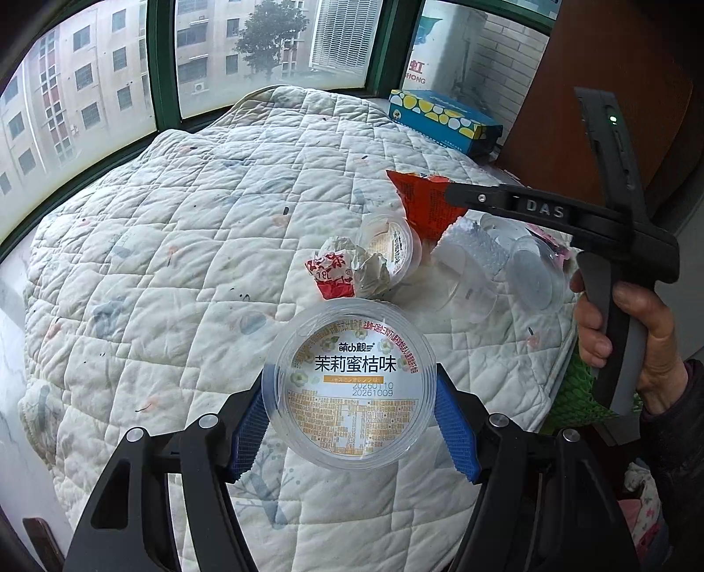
how far away is the point at x=217, y=159 from the camera in this shot
Round it. Tell me briefly.
0.34 metres, roughly.

how far away is the point at x=208, y=393 from the camera in this shot
Round it. Tell me briefly.
0.17 metres, roughly.

how far away is the point at x=390, y=108 from the camera in this shot
Round it. Tell me briefly.
0.51 metres, roughly.

how far away is the point at x=203, y=268 from the camera in this shot
Round it. Tell me briefly.
0.23 metres, roughly.

how far away is the point at x=296, y=285 from the camera in this shot
Round it. Tell me briefly.
0.24 metres, roughly.

how far away is the point at x=171, y=407 from the camera in this shot
Round it. Tell me briefly.
0.16 metres, roughly.

Please report the distance between the lens and the point at x=153, y=417. Round it. Tell me briefly.
Estimated at 0.15 metres.

How far are the point at x=296, y=285 and the point at x=208, y=393 from each other? Round it. Tell me briefly.
0.12 metres

